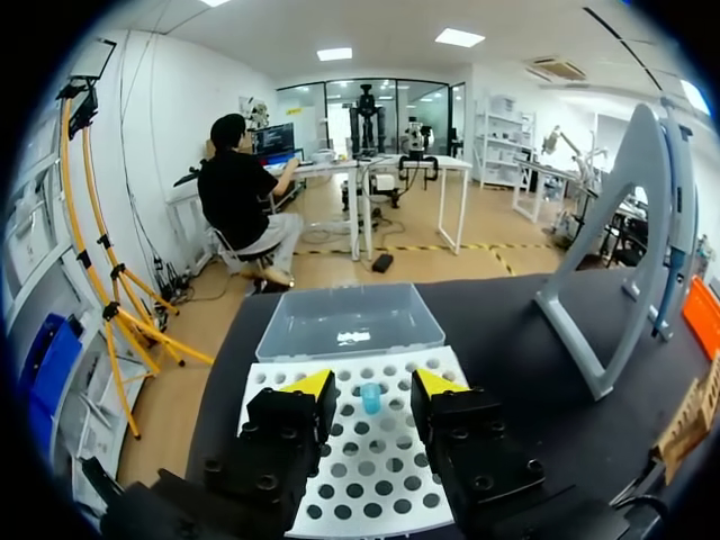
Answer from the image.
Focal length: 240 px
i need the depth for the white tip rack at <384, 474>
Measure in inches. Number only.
3.3
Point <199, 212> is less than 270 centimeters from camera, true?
yep
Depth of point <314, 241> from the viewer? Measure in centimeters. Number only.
212.1
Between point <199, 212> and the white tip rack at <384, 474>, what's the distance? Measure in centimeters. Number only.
250.9
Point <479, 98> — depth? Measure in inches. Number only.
121.0
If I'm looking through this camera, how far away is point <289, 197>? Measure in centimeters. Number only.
328.6
